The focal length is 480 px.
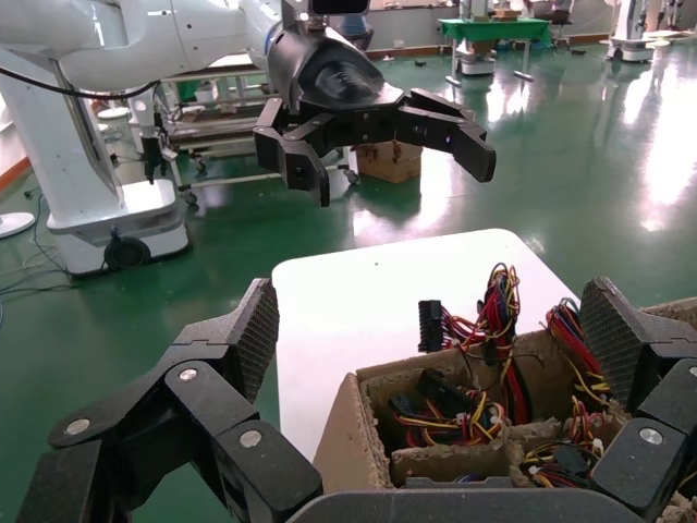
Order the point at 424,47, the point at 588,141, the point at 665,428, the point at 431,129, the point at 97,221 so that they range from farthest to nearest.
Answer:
1. the point at 424,47
2. the point at 588,141
3. the point at 97,221
4. the point at 431,129
5. the point at 665,428

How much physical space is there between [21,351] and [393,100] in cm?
210.6

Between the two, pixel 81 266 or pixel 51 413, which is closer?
pixel 51 413

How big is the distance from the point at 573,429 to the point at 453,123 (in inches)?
9.50

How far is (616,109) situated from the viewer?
13.339 feet

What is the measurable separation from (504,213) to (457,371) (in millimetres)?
2434

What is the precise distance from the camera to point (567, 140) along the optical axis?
353.4 centimetres

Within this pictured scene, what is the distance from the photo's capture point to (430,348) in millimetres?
425

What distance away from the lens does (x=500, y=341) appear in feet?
1.300

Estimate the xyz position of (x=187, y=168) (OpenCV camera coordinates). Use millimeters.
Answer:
(-1103, -645, 3415)

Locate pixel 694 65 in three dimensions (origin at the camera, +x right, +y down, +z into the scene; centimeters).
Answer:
(404.0, -229.4, 516.1)

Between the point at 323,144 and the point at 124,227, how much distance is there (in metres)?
2.161

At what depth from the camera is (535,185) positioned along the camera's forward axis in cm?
294.4

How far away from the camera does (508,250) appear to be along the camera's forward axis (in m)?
1.007

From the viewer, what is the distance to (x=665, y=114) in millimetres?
3859

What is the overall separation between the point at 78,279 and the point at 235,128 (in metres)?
1.252

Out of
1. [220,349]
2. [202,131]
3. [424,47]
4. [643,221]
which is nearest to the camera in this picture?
[220,349]

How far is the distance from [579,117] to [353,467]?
437.2 centimetres

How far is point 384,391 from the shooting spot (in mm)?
399

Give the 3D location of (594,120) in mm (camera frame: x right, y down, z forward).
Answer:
(2091, -1204, 3857)

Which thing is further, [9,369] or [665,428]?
[9,369]

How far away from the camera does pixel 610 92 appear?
14.767 ft

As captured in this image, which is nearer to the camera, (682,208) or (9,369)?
(9,369)
